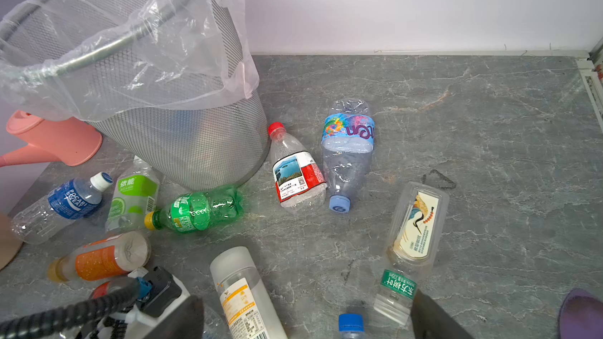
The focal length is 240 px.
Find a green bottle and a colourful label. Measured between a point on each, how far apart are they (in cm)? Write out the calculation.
Green bottle: at (197, 211), depth: about 38.0 cm
Colourful label: at (343, 124), depth: about 41.3 cm
Offset in the image plane: about 27.0 cm
Depth offset = 41.3 - 38.0 = 3.3 cm
Straight-line distance = sqrt(offset in the image plane^2 + depth offset^2) = sqrt(27.0^2 + 3.3^2) = 27.2 cm
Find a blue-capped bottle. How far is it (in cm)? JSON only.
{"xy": [71, 201], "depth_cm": 44.6}
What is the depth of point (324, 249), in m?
0.37
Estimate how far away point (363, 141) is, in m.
0.40
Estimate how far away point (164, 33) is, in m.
0.22
